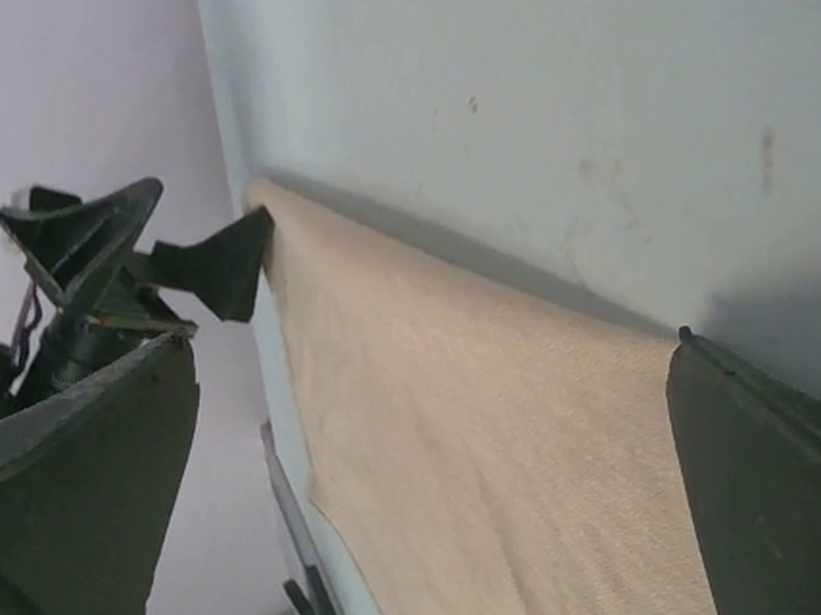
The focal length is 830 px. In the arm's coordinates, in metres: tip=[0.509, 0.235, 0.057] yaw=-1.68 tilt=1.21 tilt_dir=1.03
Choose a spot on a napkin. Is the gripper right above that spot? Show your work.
Napkin: at (486, 479)
Where the gripper would land: (628, 297)
Offset right in the picture ≈ -0.062 m
Offset up in the picture ≈ -0.103 m
Picture right, in the arm's axes = (cos(yaw), sin(yaw)) = (cos(-1.68), sin(-1.68)) = (-0.109, -0.994)
Picture up, in the arm's axes = (-sin(yaw), cos(yaw)) = (0.994, -0.109)
Move = offset right × picture right + offset up × picture up = -0.062 × (-0.109, -0.994) + (-0.103) × (0.994, -0.109) = (-0.096, 0.073) m
Target = tip + move = (0.509, 0.235) + (-0.096, 0.073) = (0.413, 0.308) m
Distance to move = √((-0.096)² + 0.073²) = 0.121 m
Lined up (within 0.02 m)? 0.121 ≥ 0.02, so no
